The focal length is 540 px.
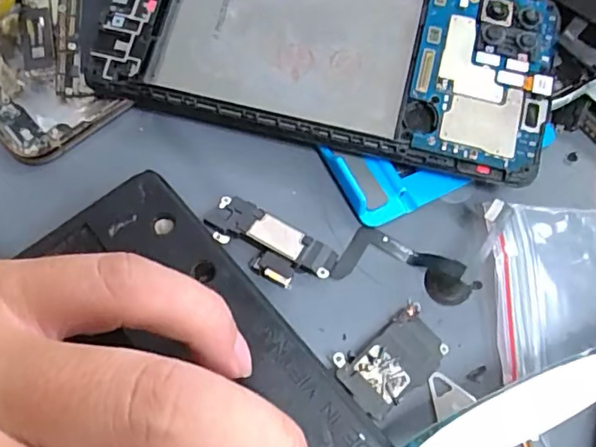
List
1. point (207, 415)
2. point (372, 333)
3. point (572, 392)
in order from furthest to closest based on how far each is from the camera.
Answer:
point (372, 333) → point (572, 392) → point (207, 415)

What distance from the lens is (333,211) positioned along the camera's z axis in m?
0.188

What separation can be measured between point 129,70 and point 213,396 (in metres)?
0.130

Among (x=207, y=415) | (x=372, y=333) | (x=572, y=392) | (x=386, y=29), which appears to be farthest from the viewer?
(x=386, y=29)

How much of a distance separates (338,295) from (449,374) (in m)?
0.043

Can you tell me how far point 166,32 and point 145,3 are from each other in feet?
0.044

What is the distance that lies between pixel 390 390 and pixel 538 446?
4.8 cm

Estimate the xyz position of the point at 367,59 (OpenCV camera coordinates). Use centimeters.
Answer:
(2.5, -5.8, 19.2)

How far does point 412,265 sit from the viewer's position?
0.183 m

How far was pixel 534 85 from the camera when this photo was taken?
0.614ft

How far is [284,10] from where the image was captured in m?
0.197

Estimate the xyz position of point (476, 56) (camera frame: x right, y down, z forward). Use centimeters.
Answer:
(6.2, -5.8, 18.7)

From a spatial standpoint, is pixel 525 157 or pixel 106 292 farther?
pixel 525 157

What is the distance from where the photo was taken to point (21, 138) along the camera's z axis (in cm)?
19.1

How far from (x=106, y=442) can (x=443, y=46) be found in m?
0.160

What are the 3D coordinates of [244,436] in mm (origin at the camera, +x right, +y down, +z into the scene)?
(-11, 42, 108)

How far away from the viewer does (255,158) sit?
19.4 centimetres

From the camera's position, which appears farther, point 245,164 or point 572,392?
point 245,164

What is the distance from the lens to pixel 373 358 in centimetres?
16.5

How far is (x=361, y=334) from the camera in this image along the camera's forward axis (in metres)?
0.173

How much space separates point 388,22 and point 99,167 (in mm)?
116

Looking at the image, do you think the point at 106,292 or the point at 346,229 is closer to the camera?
the point at 106,292

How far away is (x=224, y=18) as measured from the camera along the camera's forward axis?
197 mm
